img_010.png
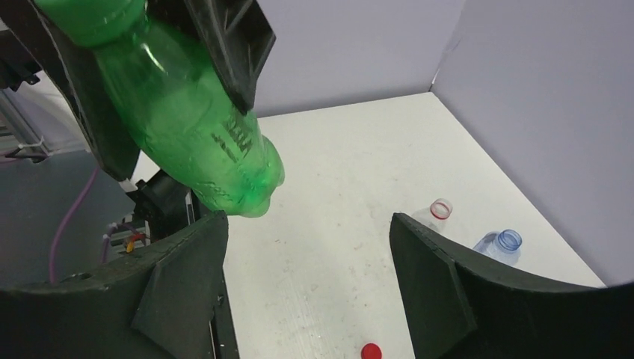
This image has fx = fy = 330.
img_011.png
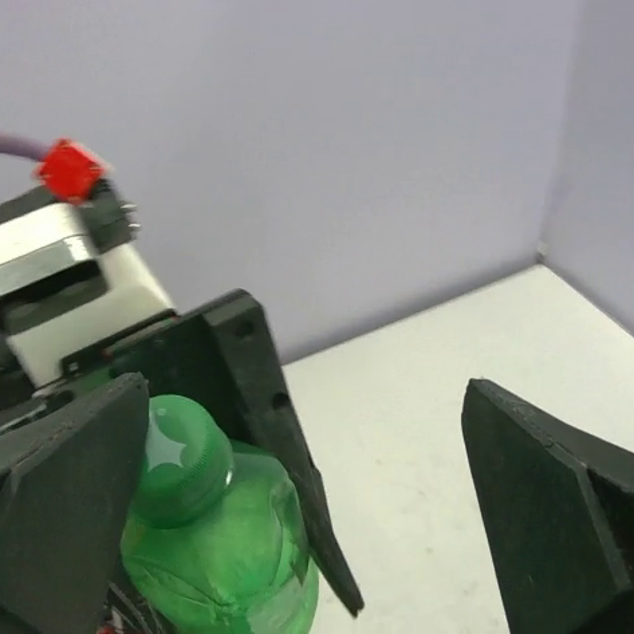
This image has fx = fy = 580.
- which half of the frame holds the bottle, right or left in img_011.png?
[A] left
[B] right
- [A] left
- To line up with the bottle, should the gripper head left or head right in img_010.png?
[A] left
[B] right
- [B] right
